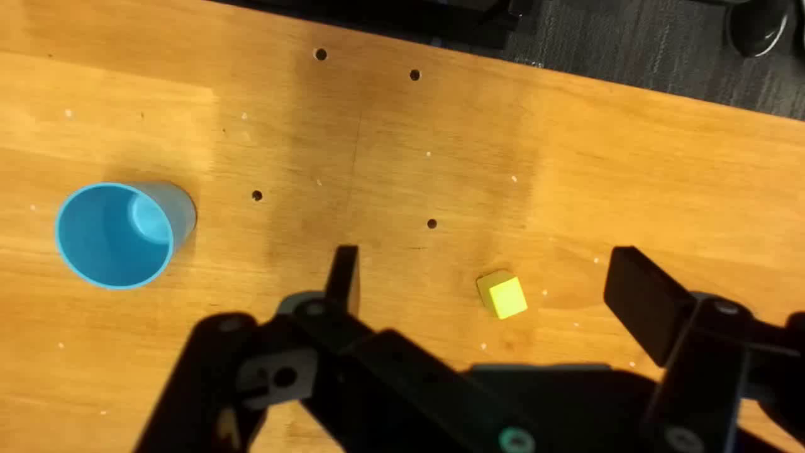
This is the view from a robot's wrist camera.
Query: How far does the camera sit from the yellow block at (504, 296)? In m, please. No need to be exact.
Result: about 0.43 metres
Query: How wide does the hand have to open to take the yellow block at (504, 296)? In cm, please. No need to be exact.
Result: about 4 centimetres
